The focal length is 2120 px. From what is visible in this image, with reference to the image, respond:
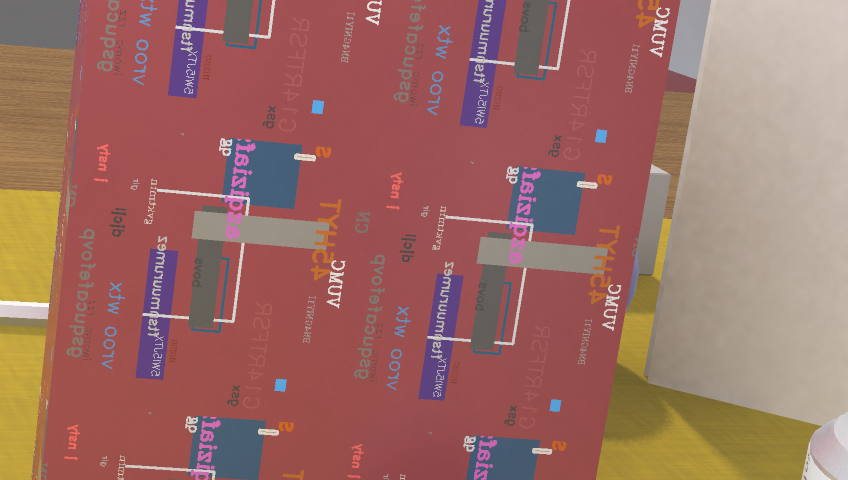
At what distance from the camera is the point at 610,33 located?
58.6 centimetres

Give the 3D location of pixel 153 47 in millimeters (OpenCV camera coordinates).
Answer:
(-72, -51, 564)

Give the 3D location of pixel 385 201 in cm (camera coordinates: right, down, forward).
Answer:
(-1.1, -1.1, 58.8)

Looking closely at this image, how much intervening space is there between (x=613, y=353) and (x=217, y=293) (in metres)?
0.116

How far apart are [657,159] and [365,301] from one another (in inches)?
169.17

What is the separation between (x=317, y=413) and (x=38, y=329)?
0.717 feet

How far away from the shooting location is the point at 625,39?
58.7cm

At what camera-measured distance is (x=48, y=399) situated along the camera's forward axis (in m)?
0.591

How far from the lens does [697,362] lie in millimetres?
823

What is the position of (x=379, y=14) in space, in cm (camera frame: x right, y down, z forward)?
(-1.2, -6.1, 57.3)

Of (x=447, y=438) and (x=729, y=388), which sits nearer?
(x=447, y=438)

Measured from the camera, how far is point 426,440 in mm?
611

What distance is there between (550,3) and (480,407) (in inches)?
4.65

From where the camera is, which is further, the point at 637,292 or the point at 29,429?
the point at 637,292

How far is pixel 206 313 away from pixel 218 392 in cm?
2.4

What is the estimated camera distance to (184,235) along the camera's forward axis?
58.0 centimetres

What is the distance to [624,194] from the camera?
600 mm

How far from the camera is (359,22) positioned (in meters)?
0.572

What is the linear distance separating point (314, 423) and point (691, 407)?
0.811ft

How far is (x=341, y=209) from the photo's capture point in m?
0.586

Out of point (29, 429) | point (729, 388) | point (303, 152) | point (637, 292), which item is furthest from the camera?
point (637, 292)

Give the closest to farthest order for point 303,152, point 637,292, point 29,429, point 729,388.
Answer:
point 303,152
point 29,429
point 729,388
point 637,292
